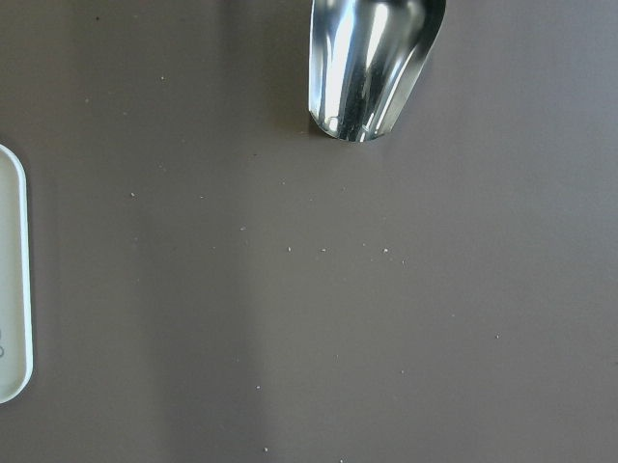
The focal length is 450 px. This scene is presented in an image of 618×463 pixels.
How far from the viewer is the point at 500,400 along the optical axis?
38.3cm

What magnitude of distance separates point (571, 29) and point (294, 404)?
38.6cm

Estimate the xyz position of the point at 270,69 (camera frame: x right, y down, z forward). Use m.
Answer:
(-0.032, -0.130, 0.363)

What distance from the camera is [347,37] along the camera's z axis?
0.335 m

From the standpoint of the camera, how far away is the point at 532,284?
0.376 m

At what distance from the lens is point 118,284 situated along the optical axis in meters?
0.376

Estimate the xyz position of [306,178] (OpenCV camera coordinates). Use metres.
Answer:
(-0.003, -0.042, 0.369)

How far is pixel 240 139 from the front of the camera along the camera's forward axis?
0.367 metres

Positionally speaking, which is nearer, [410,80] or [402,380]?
[410,80]

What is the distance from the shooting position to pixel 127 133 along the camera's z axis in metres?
0.367

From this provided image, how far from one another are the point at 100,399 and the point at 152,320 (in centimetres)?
8.4

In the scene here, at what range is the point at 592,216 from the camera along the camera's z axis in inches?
14.61

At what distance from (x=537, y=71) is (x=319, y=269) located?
240 mm

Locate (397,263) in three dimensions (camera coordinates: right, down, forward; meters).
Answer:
(0.073, 0.028, 0.375)

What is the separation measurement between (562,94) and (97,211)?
1.296 feet

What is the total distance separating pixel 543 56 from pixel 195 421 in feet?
1.381

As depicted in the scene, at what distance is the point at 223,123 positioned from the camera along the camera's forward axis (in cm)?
36.6

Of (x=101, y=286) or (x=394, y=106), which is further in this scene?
(x=101, y=286)

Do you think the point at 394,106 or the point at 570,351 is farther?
the point at 570,351

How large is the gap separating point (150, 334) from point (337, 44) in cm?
28.0

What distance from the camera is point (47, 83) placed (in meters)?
0.364
